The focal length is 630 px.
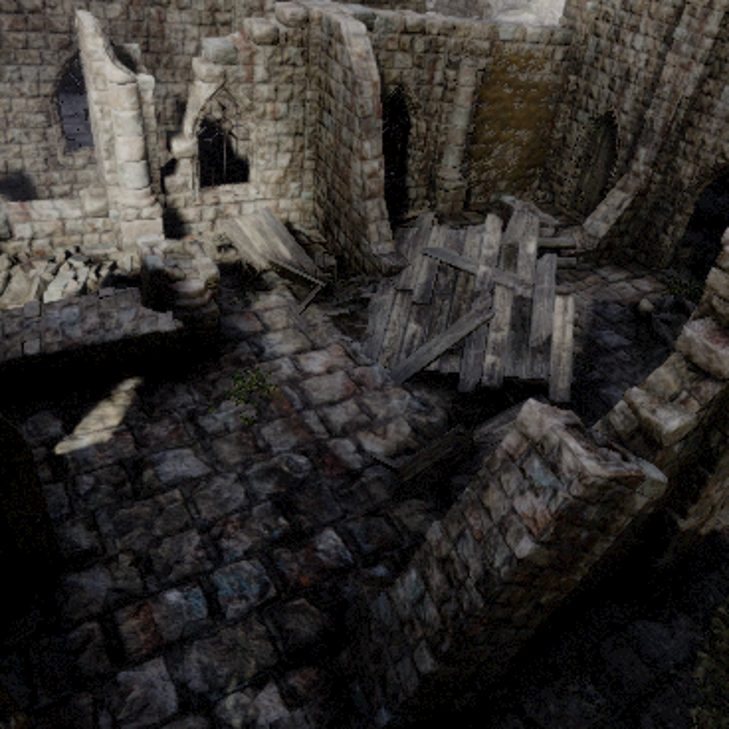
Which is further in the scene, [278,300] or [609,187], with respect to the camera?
[609,187]

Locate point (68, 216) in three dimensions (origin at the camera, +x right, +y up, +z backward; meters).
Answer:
(-7.44, 3.80, -17.12)

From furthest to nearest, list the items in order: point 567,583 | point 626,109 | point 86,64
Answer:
point 626,109 → point 86,64 → point 567,583

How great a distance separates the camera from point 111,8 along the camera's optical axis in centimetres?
1811

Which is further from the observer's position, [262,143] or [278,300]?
[262,143]

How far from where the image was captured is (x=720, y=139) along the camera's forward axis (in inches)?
683

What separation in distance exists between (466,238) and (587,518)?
1130 centimetres

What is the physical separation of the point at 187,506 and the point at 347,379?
453 cm

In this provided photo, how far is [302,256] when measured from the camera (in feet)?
58.0

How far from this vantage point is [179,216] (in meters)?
18.4

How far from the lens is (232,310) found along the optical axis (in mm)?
15991

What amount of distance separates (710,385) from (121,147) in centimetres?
1444

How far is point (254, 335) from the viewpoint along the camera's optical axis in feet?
50.0

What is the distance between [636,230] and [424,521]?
556 inches

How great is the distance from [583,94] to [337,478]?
56.7ft

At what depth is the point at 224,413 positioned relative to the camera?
42.9ft

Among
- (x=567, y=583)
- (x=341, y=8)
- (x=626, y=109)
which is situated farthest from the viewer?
(x=626, y=109)

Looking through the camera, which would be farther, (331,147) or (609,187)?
(609,187)

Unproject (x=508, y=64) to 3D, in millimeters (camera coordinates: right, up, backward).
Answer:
(4781, 9889, -20202)

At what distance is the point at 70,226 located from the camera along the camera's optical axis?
17.3 m

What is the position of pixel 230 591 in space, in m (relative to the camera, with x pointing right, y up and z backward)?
(-1.95, -3.42, -9.97)

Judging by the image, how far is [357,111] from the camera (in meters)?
15.9

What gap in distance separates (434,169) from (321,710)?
1699cm
